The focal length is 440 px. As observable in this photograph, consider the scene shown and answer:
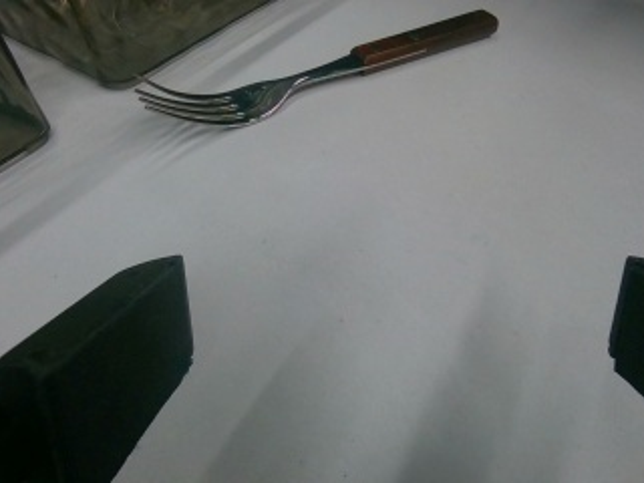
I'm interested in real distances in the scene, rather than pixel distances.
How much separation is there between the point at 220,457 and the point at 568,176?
0.174 m

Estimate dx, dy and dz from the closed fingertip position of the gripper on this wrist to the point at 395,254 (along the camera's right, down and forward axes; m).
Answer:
(0.007, -0.003, 0.043)

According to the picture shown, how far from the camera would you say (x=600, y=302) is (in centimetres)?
14.6

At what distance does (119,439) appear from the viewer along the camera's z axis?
0.215 ft

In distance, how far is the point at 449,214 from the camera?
0.549 ft

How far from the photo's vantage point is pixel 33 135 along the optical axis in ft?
0.575

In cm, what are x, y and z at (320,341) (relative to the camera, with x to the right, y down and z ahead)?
(0.0, 3.1, 13.5)

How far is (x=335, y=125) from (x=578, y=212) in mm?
110

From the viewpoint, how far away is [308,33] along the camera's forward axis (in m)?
0.241

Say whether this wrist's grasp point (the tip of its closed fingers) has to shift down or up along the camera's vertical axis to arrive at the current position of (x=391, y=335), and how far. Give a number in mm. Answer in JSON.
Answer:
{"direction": "down", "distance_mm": 22}

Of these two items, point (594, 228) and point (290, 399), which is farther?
point (594, 228)

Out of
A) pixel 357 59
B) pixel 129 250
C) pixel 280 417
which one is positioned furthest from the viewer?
pixel 357 59

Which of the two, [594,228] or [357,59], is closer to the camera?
[594,228]

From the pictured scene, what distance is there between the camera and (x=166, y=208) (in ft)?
0.535

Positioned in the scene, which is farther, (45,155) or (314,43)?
(314,43)

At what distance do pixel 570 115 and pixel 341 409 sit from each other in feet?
0.610

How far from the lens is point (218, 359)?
0.130m

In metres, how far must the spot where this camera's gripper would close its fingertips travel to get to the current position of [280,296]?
0.046

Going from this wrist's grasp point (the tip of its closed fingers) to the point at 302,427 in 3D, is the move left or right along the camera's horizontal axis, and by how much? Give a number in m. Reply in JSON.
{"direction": "left", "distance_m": 0.025}

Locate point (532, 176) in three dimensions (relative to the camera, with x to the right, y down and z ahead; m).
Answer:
(0.092, -0.029, 0.183)

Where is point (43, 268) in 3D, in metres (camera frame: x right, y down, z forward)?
(-0.088, 0.009, 0.146)

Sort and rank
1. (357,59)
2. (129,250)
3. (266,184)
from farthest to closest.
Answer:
(357,59) → (266,184) → (129,250)

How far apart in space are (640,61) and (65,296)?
318mm

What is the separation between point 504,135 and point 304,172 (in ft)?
0.318

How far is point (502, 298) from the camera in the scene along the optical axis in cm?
14.6

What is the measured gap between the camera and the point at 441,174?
181mm

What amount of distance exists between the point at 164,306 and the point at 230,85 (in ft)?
0.521
